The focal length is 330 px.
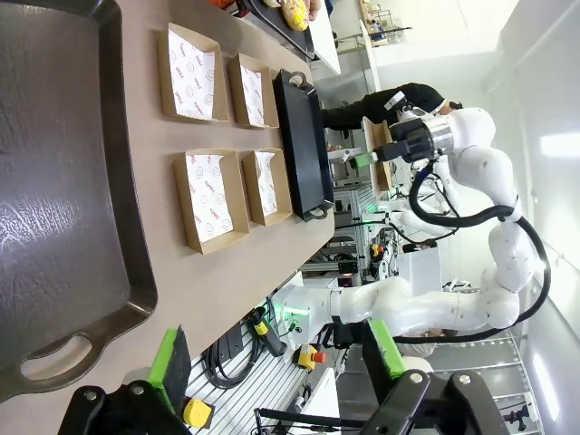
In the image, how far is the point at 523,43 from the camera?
2.318m

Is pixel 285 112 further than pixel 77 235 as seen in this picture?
Yes

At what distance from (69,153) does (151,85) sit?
0.567 feet

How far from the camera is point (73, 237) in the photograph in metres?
0.285

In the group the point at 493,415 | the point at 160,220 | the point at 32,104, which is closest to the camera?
the point at 493,415

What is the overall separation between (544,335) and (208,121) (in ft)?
13.558

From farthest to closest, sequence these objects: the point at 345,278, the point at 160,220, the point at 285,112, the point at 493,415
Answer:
the point at 345,278 → the point at 285,112 → the point at 160,220 → the point at 493,415

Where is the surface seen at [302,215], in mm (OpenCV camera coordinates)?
(43, -21, 796)

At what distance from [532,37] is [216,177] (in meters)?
3.376

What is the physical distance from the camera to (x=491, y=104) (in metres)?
3.572

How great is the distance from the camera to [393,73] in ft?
12.240

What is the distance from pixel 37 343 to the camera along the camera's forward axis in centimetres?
23.0

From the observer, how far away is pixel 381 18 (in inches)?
144.69

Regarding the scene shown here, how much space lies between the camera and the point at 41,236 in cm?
25.1

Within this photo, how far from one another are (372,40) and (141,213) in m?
4.319

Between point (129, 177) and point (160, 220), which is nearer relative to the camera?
point (129, 177)

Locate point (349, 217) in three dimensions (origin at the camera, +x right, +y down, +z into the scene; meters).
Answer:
(0.502, -0.047, 2.509)

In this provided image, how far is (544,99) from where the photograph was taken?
2.264 meters

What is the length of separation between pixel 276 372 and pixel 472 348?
159.22 inches

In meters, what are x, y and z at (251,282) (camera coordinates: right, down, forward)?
(-0.062, 0.109, 0.609)

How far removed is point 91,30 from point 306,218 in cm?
63.9

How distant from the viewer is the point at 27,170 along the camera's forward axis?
23.9 centimetres

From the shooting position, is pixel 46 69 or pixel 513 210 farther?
pixel 513 210
